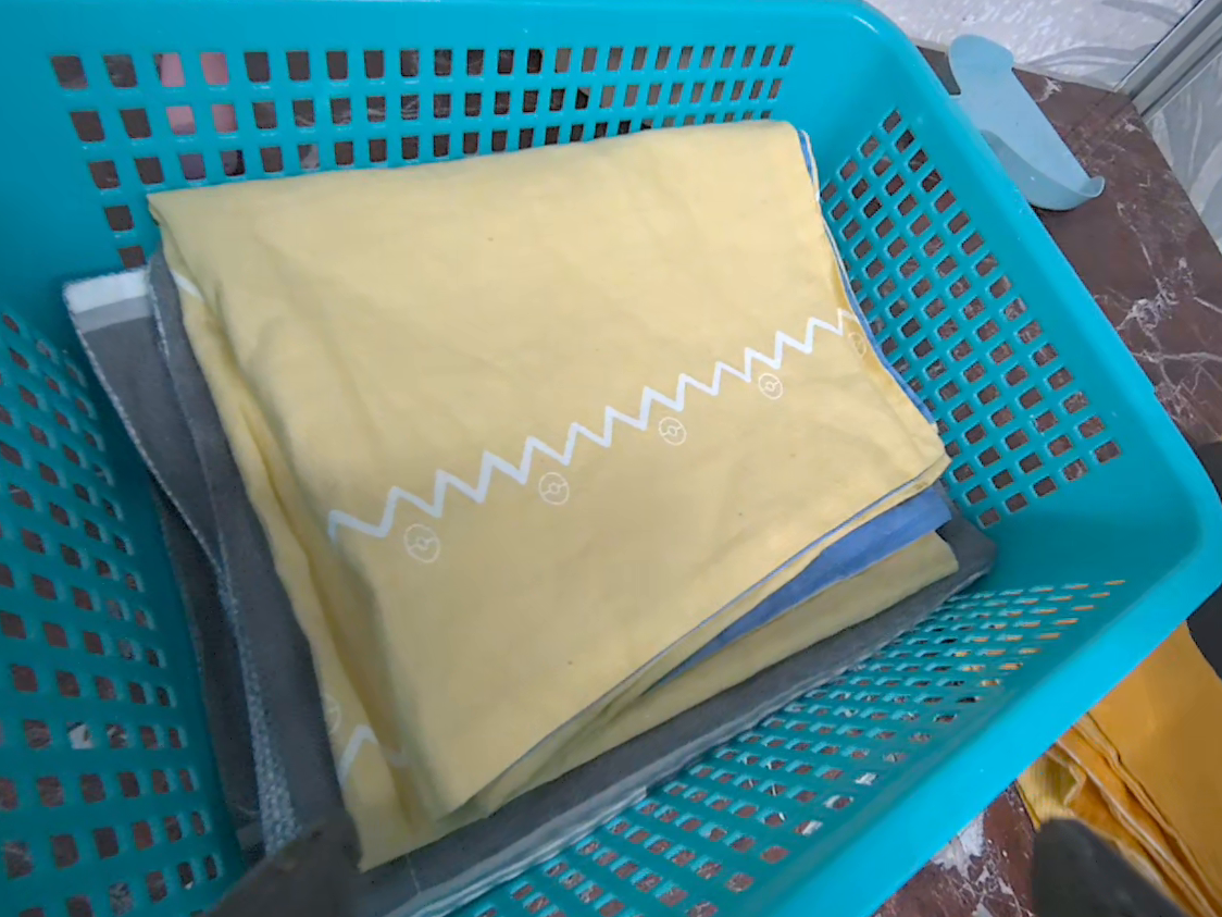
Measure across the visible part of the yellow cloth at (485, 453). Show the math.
Actual size ≈ 23.0 cm
Edge pixels: (266, 528), (859, 327)
Size in pixels = sqrt((859 - 266)^2 + (528 - 327)^2) = 626 px
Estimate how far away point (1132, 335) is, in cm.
49.3
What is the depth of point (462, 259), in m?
0.243
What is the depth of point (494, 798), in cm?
19.3
